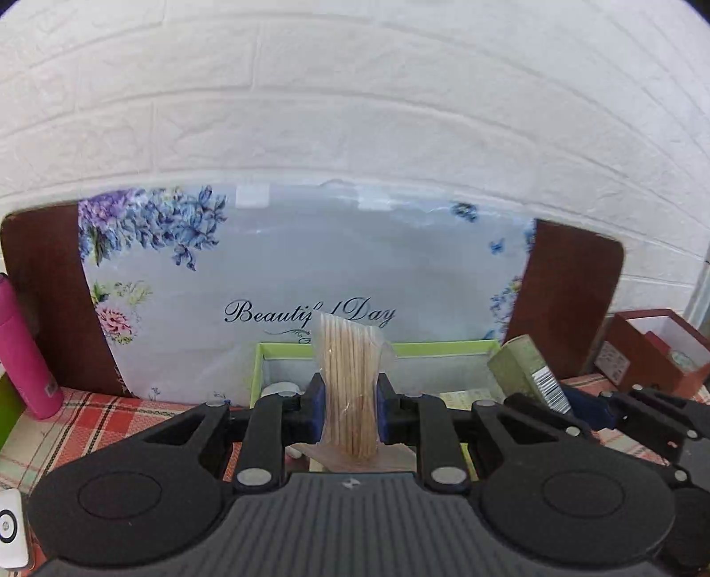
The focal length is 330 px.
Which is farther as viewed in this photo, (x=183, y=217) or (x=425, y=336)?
(x=425, y=336)

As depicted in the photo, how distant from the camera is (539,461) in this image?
0.058 meters

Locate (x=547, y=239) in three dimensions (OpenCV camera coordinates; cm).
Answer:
(23.1, -7.2, 33.2)

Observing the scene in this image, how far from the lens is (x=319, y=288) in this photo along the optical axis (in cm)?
31.8

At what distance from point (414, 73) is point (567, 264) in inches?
11.53

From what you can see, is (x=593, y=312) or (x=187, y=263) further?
(x=593, y=312)

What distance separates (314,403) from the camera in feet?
0.356

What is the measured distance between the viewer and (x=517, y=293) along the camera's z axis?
1.182 feet

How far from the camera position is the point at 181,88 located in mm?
226

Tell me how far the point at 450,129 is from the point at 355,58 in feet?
0.376

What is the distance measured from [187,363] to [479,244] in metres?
0.346

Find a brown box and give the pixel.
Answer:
(652, 350)

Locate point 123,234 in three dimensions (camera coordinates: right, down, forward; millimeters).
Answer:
(-219, -64, 259)

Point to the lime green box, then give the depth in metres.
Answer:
[443, 348], 0.370 metres

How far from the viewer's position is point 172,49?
0.204 meters

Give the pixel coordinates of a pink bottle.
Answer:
(22, 355)

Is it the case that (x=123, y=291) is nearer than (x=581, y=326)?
Yes

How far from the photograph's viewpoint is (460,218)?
306 millimetres

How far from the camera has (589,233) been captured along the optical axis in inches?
13.34

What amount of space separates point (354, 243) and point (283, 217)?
0.070 m
